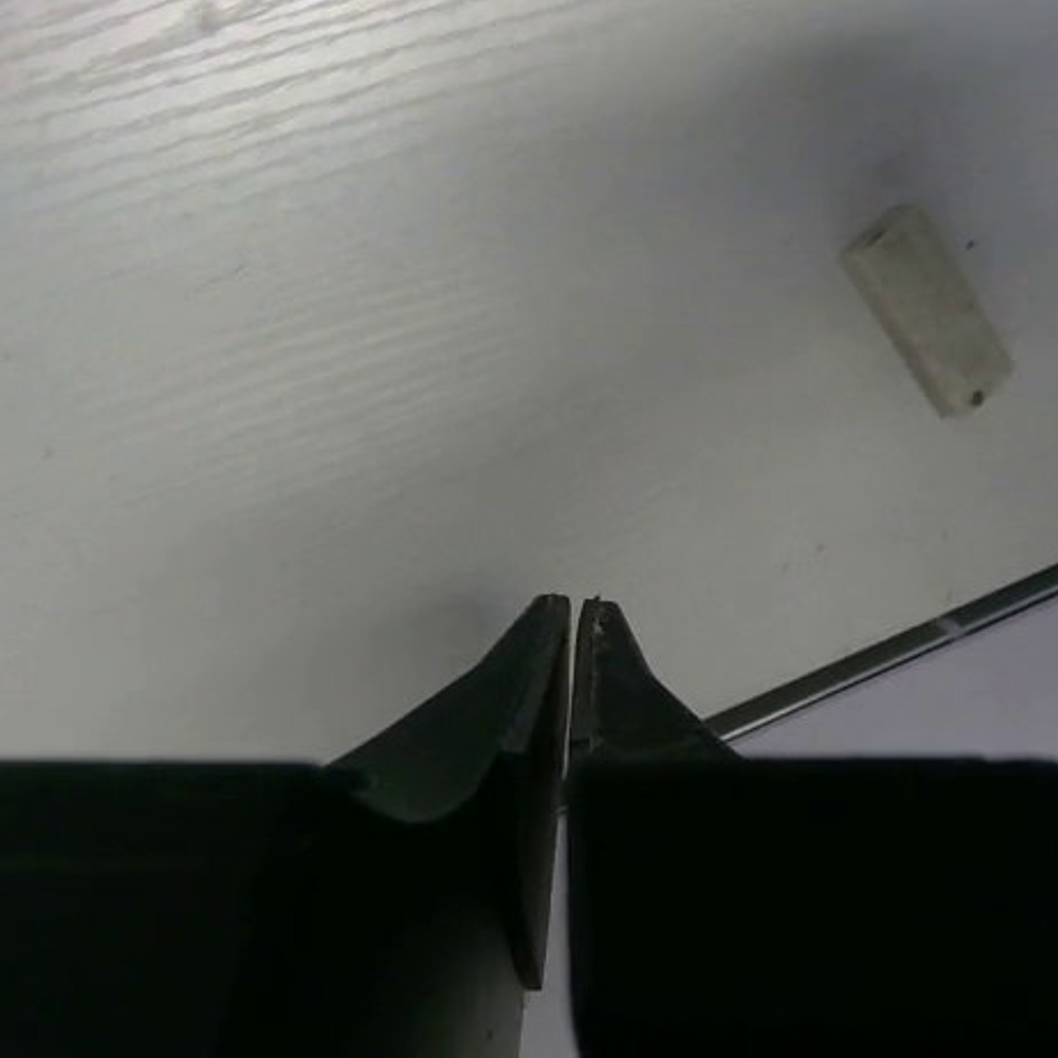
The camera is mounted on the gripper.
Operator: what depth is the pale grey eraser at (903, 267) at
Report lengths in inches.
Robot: Maybe 9 in.
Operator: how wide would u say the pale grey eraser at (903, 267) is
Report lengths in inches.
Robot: Close to 1 in.
